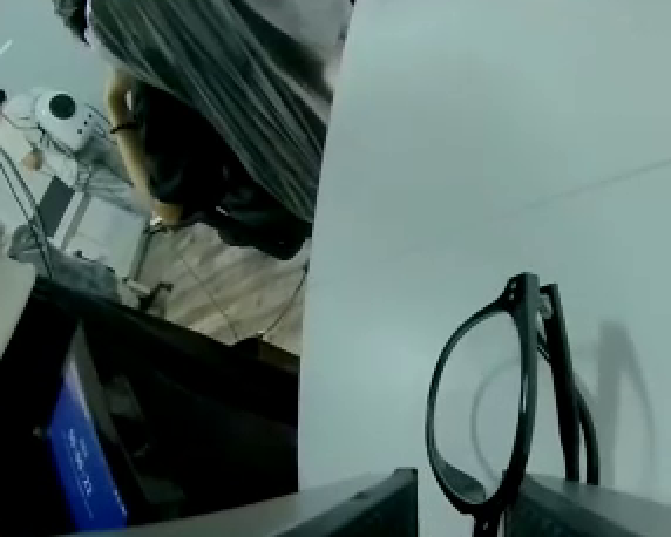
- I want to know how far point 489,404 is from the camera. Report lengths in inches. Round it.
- 5 inches
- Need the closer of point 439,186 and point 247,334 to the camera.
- point 439,186
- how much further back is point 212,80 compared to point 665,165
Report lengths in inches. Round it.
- 17 inches
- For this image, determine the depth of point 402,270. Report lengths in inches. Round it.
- 7 inches
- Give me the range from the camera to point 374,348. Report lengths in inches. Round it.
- 6 inches
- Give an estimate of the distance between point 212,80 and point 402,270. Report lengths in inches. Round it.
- 20 inches
